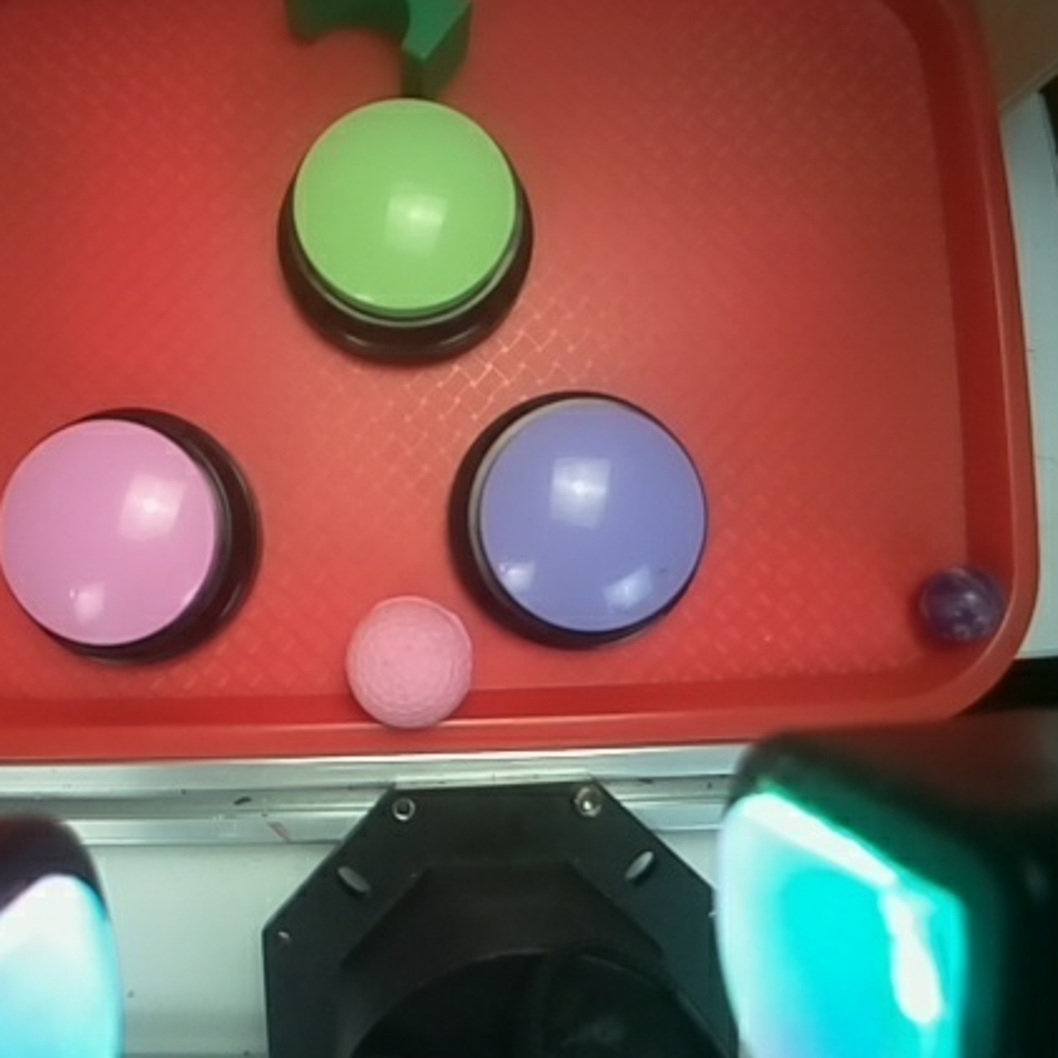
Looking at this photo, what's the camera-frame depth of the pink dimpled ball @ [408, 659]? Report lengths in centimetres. 26.0 centimetres
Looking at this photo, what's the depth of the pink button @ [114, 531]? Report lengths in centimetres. 25.0 centimetres
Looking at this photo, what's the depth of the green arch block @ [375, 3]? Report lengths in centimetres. 28.3 centimetres
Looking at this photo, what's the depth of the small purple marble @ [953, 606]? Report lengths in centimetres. 27.6 centimetres
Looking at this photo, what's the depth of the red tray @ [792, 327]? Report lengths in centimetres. 29.2 centimetres
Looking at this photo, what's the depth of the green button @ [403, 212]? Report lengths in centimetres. 25.7 centimetres
